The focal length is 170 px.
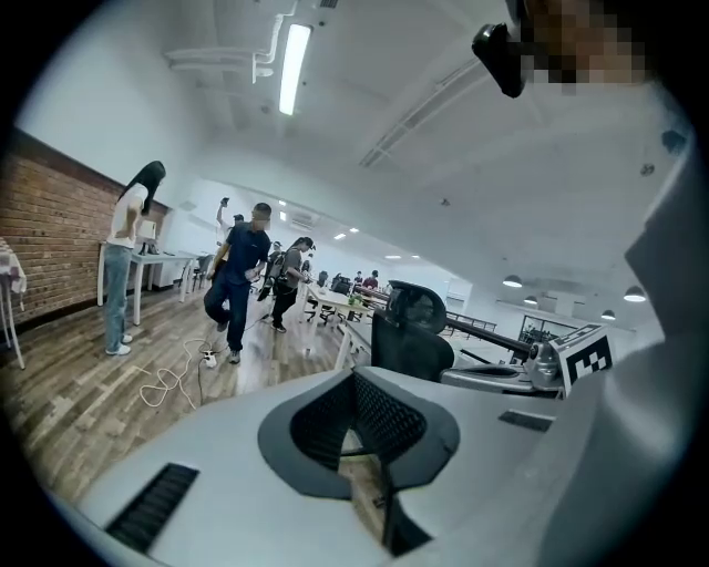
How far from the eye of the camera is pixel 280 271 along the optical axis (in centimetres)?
234.1

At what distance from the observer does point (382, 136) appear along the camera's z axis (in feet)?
6.730

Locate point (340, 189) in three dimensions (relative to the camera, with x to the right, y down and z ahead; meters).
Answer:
(-0.223, -1.667, 2.804)

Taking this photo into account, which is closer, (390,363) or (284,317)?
(390,363)

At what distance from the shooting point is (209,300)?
122.0 centimetres

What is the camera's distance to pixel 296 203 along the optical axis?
8.560 ft

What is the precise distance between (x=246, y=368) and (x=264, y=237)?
1.263 m

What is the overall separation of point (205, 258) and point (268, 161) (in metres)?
2.145

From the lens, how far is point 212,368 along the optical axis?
1.123 m

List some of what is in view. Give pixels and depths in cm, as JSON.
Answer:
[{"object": "chair", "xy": [412, 337], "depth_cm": 59.0}]

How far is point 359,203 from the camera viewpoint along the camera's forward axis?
2.966m

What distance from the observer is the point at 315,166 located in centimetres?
257.0

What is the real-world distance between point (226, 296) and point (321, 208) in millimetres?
2103

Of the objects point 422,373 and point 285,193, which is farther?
point 285,193

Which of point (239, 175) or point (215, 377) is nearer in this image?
point (215, 377)

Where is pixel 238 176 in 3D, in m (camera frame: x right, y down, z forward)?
(-1.890, -1.743, 2.178)

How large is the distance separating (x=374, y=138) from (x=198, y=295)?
405.6cm

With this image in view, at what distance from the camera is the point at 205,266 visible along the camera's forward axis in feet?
8.748
